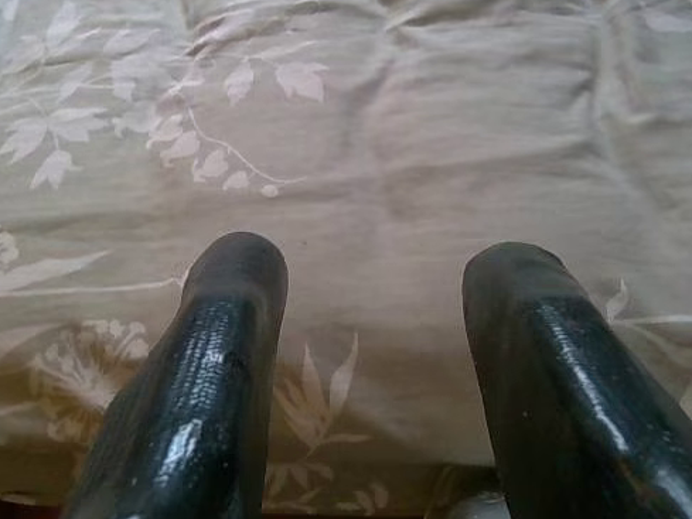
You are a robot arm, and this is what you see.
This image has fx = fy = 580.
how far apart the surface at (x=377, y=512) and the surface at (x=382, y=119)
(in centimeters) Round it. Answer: Around 26 centimeters, point to point.
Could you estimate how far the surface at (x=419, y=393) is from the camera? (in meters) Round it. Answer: Roughly 0.29 meters.
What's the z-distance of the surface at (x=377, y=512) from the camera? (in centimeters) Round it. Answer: Around 39 centimeters.
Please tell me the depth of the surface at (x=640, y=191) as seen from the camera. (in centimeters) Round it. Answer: The depth is 30 centimeters.
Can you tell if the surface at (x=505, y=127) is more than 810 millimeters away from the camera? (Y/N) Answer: N
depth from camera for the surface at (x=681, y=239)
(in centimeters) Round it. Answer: The surface at (x=681, y=239) sits about 29 centimeters away.
